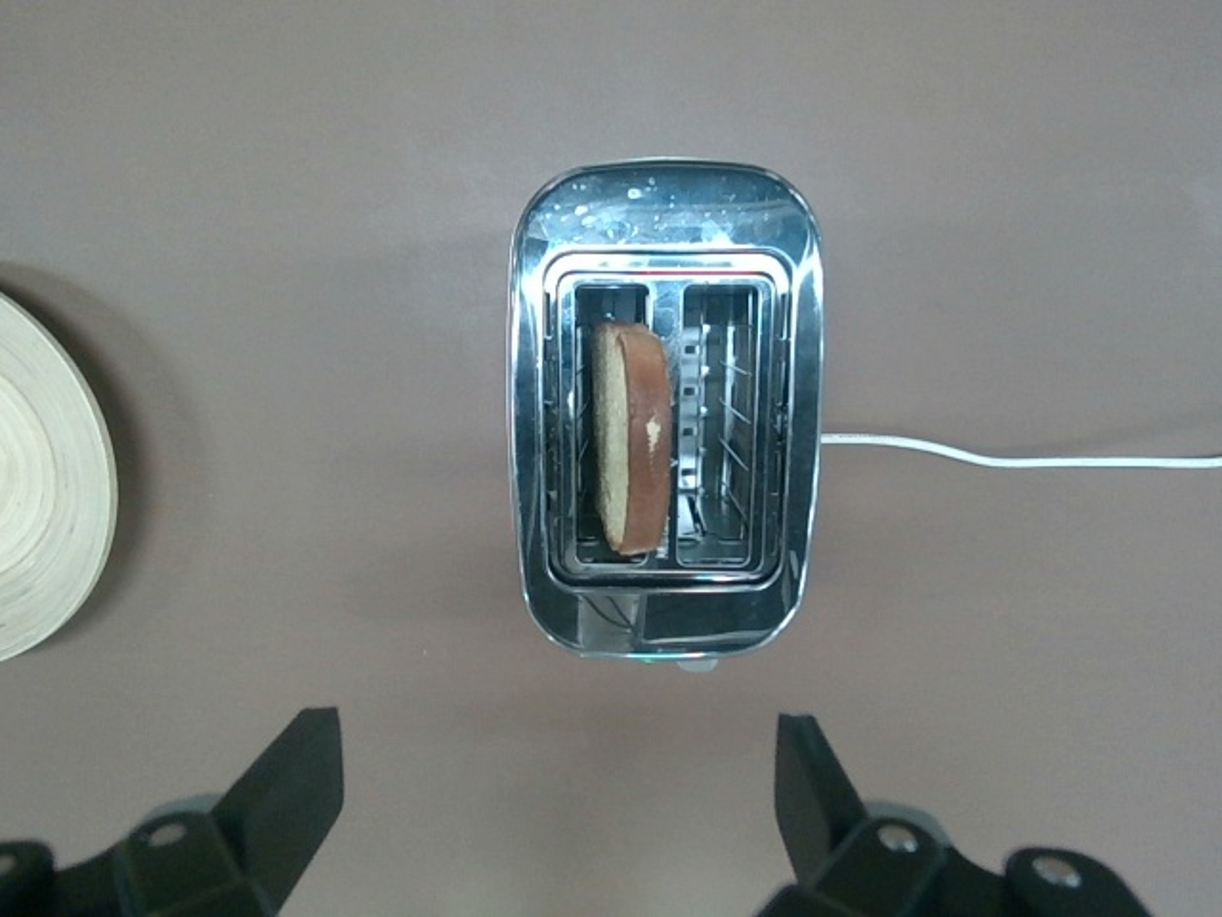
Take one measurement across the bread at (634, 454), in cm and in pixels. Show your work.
True size ≈ 10.3 cm
Endpoints: (630, 322), (638, 553)
Size in pixels = √((638 − 630)² + (553 − 322)²) = 231 px
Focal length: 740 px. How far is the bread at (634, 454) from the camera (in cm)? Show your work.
Depth = focal length × true size ÷ size in pixels = 740 × 10.3 ÷ 231 = 33.0 cm
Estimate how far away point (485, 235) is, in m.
0.523
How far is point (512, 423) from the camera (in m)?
0.364
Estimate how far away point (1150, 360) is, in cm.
53.3
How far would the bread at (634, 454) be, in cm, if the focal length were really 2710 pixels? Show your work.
Depth = focal length × true size ÷ size in pixels = 2710 × 10.3 ÷ 231 = 120.8 cm
